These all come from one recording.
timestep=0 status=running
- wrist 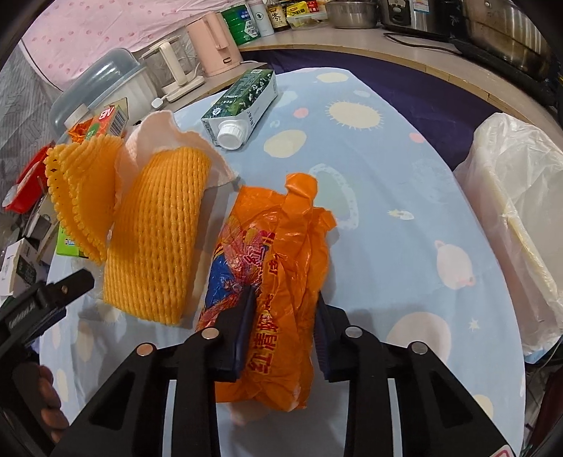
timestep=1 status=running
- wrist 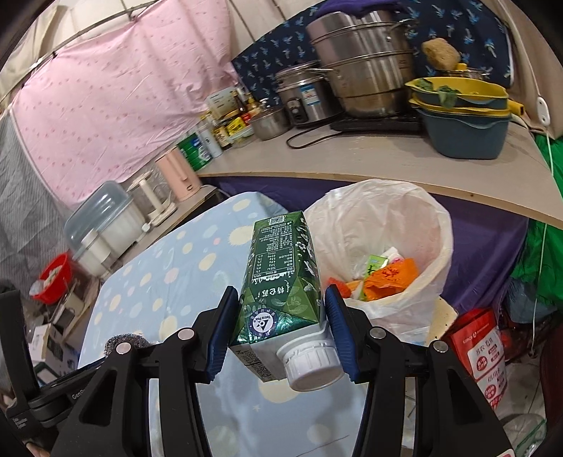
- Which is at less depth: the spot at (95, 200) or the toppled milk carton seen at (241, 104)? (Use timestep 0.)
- The spot at (95, 200)
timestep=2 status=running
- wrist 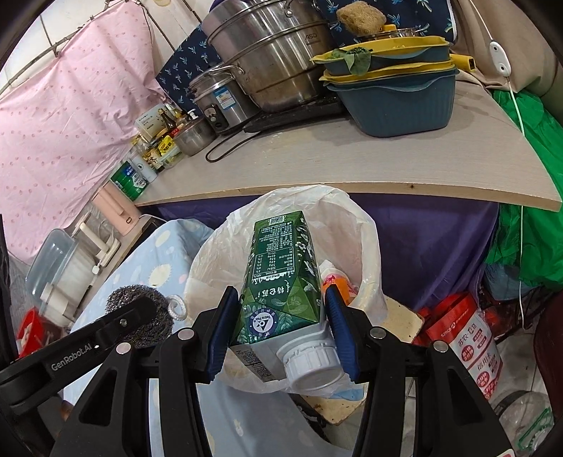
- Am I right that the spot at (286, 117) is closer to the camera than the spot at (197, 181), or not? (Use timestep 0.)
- No
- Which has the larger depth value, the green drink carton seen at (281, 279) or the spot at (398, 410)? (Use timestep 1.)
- The green drink carton seen at (281, 279)
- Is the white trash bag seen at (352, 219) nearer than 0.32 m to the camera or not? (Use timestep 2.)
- Yes
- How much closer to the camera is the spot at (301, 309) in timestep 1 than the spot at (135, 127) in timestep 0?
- 0.095 m
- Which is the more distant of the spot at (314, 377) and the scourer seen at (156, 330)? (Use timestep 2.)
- The scourer seen at (156, 330)
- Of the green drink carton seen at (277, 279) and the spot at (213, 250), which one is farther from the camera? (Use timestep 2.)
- The spot at (213, 250)
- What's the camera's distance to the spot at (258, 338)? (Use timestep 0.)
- 0.096 m
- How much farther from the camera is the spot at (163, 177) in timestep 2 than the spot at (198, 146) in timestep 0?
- 0.713 m
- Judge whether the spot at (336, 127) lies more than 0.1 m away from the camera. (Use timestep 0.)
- Yes
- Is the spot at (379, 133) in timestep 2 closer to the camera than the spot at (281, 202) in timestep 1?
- Yes
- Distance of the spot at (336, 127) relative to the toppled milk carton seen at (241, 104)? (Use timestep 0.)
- 0.106 m
